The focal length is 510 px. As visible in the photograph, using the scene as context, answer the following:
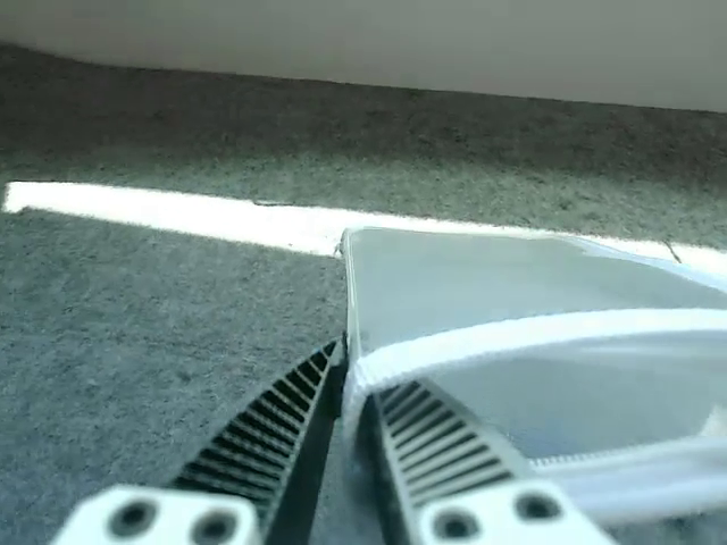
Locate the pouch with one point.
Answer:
(510, 283)

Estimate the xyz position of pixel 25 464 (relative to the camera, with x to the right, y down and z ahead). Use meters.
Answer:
(-0.176, 0.101, 0.267)

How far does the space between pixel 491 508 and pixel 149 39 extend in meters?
0.545

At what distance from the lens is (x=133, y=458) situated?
0.883 ft

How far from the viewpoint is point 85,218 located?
38.3 cm

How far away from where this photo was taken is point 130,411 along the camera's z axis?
28.5 centimetres

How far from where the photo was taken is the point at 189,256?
358 mm

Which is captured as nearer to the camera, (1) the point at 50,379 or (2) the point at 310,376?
(2) the point at 310,376

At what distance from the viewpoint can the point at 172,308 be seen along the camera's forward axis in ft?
1.083

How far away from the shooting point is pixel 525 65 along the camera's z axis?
46.1 cm

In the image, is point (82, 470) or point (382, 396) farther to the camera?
point (82, 470)

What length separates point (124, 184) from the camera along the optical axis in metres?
0.408

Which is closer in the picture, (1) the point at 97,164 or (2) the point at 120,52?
(1) the point at 97,164

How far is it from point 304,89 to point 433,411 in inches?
17.76

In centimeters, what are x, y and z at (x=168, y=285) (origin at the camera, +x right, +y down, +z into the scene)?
(-12.9, 0.9, 34.2)

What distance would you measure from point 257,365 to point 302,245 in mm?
97

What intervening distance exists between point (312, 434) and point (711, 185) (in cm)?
43.2

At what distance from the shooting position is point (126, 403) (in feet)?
0.946
